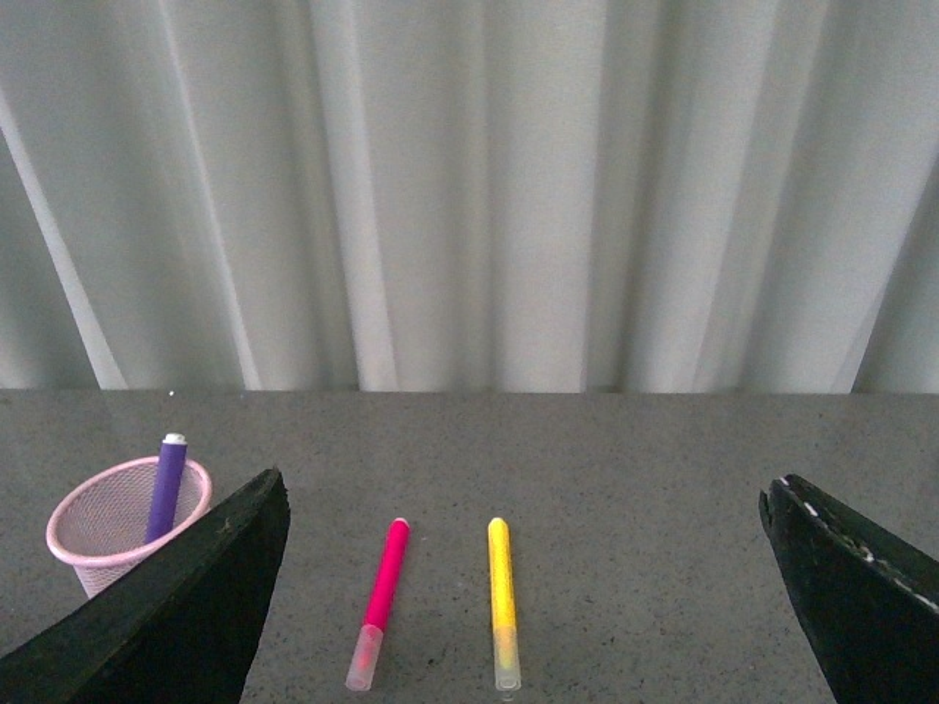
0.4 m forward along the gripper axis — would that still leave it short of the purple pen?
nope
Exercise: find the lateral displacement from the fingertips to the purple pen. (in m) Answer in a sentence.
The lateral move that lines the hand up with the purple pen is 0.196 m to the left.
